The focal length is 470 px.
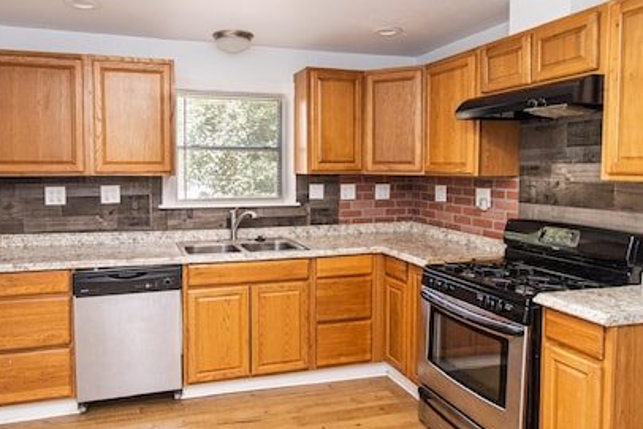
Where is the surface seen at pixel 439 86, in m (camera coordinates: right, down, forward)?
(0.77, -0.86, 3.21)

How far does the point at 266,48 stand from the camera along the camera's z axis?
361cm

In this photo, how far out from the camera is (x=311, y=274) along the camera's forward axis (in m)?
3.19

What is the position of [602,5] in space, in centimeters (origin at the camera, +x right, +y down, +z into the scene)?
(120, -91, 215)

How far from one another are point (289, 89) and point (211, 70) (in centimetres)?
63

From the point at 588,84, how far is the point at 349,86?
1690 millimetres

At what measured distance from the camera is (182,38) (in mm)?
3307

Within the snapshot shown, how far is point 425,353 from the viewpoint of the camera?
282cm

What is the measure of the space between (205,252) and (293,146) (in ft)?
3.61

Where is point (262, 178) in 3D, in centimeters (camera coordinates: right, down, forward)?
(-48, -29, 370)

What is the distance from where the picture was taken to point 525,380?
86.6 inches

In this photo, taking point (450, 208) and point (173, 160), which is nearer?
point (173, 160)

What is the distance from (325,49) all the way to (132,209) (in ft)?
6.42

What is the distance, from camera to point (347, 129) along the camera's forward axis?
352 centimetres

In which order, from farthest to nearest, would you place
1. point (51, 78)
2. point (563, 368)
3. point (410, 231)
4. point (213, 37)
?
point (410, 231) → point (213, 37) → point (51, 78) → point (563, 368)

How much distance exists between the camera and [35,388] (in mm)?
2606

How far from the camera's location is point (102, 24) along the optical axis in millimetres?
2901

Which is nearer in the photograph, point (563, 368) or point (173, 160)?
point (563, 368)

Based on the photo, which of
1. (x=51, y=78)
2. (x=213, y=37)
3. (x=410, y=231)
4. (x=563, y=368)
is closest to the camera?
(x=563, y=368)

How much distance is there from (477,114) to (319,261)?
1.33 metres

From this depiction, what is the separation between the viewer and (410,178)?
13.5 feet

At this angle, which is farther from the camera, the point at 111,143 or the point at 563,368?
the point at 111,143

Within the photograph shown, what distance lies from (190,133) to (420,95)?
1.69 metres
